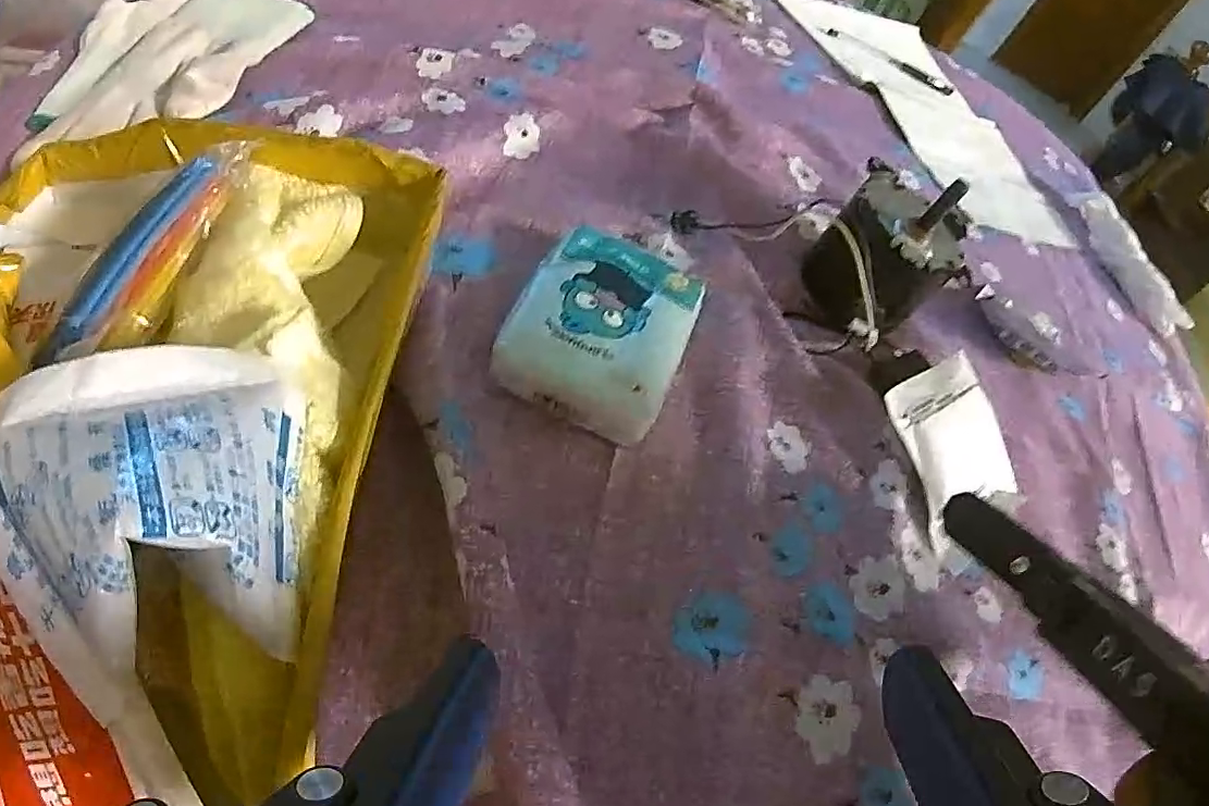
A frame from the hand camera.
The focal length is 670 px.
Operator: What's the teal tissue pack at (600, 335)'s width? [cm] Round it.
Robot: 6 cm.
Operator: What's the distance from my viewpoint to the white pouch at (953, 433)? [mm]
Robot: 251 mm.
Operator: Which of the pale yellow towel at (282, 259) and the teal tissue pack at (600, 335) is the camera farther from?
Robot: The teal tissue pack.
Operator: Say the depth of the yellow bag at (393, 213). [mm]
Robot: 182 mm.
